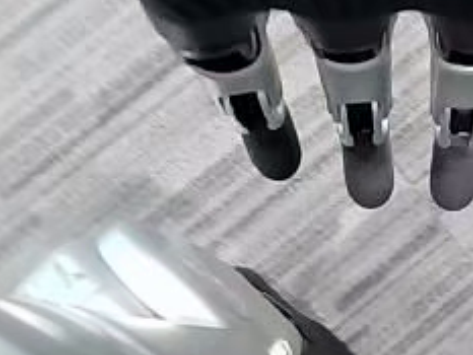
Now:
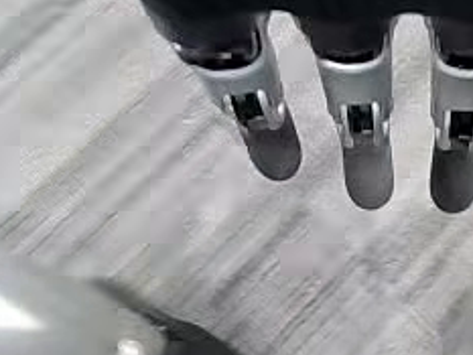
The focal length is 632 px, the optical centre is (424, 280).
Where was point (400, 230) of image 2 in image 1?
out of view
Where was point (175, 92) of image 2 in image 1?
hidden
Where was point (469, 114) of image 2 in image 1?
on the gripper
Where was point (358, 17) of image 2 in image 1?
on the gripper
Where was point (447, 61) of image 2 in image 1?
on the gripper
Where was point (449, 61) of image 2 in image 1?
on the gripper
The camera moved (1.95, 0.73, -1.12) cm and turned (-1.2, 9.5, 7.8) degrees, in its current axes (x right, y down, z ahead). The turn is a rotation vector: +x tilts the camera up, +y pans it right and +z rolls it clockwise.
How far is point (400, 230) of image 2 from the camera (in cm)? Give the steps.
Match in image 1: out of view, so can't triangulate
Depth ~ 58.9 cm
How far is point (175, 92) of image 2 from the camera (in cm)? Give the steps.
Match in image 1: hidden, so can't triangulate
Depth ~ 54.5 cm
